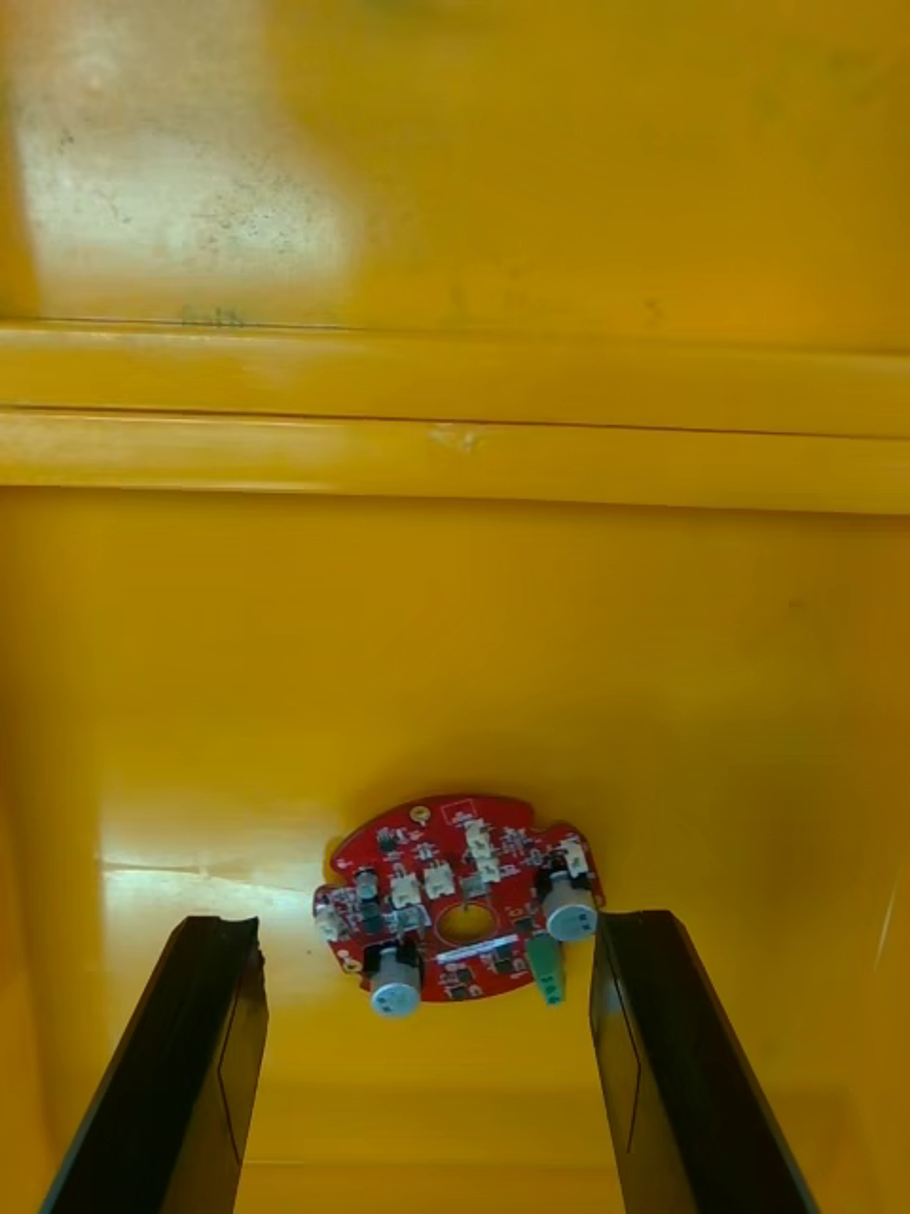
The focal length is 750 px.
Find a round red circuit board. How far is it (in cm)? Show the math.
Pixel: (459, 898)
Opposite edges: (313, 916), (602, 890)
Size in the image = sqrt((602 - 313)^2 + (916 - 890)^2) = 290 px
Real size ≈ 9.4 cm
Distance = focal length * real size / size in the image = 750 * 9.4 / 290 = 24.3 cm
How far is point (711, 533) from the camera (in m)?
0.217
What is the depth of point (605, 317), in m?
0.201
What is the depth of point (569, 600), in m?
0.222
